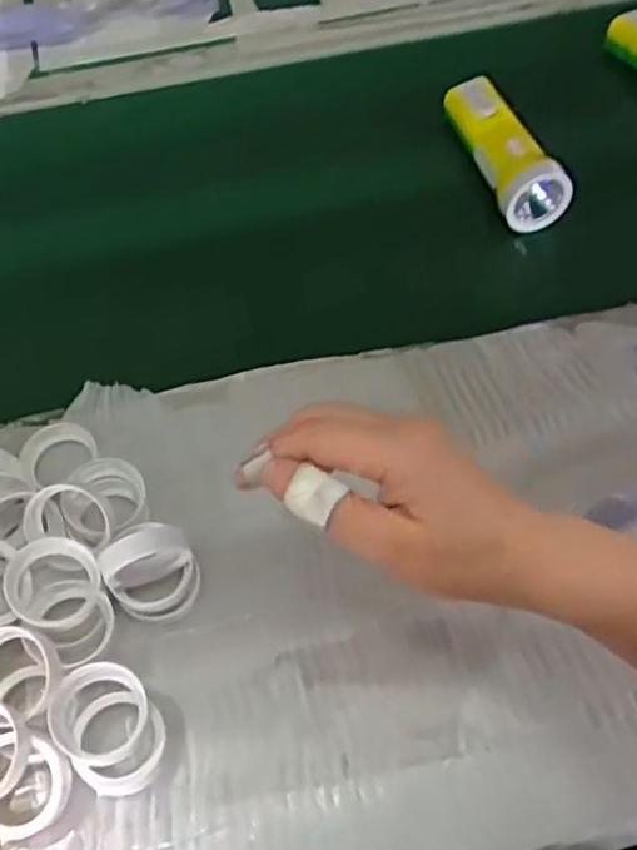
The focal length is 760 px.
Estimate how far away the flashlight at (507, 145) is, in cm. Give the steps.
Opposite edges: (471, 79), (552, 225)
True size ≈ 14.1 cm
Size in the image = √((552 − 471)² + (225 − 79)²) = 167 px
Distance = focal length × true size ÷ size in the image = 760 × 14.1 ÷ 167 = 64.2 cm
